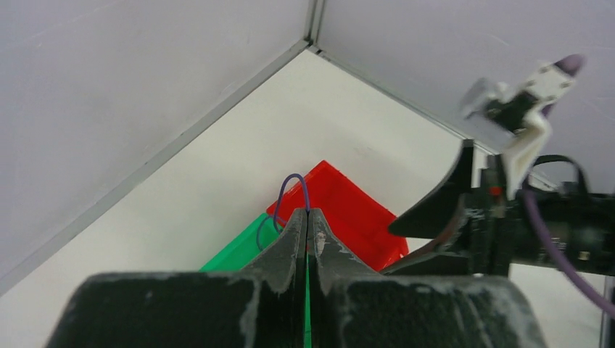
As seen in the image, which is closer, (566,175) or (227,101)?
(227,101)

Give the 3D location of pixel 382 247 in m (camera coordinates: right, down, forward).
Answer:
(0.102, 0.106, 0.456)

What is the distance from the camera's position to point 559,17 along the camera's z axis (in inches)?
19.22

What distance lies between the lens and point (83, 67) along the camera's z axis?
33.5cm

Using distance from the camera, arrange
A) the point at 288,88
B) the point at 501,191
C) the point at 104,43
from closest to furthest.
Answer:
the point at 501,191 < the point at 104,43 < the point at 288,88

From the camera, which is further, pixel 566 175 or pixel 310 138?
pixel 566 175

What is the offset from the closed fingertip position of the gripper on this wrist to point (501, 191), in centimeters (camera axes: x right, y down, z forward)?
(12.4, -0.8, 5.1)

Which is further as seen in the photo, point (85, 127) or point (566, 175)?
point (566, 175)

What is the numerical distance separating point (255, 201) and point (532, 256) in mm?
371

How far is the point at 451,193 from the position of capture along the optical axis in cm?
28.4

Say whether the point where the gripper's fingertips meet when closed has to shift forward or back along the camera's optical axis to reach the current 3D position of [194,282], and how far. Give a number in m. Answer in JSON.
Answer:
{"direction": "back", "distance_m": 0.117}

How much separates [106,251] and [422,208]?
0.408 m

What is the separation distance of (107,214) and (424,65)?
2.110ft

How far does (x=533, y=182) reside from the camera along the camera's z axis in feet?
2.111

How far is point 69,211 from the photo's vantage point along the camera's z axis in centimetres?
42.7

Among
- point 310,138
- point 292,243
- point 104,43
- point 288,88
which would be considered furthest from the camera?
point 288,88

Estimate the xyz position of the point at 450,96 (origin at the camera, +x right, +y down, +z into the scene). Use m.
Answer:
(0.299, -0.170, 0.679)

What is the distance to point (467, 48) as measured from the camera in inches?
23.30

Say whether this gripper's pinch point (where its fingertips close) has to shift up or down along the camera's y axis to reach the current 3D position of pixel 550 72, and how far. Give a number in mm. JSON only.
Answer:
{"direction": "up", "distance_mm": 74}

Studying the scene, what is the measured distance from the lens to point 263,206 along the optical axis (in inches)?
19.31

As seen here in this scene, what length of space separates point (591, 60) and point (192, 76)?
642mm

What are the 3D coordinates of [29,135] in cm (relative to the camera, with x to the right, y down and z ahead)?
(-29.8, -4.2, 32.6)

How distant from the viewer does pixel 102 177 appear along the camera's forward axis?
1.463 ft

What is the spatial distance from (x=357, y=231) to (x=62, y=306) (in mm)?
396

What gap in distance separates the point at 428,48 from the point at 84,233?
0.676m

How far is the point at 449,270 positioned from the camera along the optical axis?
0.719 feet

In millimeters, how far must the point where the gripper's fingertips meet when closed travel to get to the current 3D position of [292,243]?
50
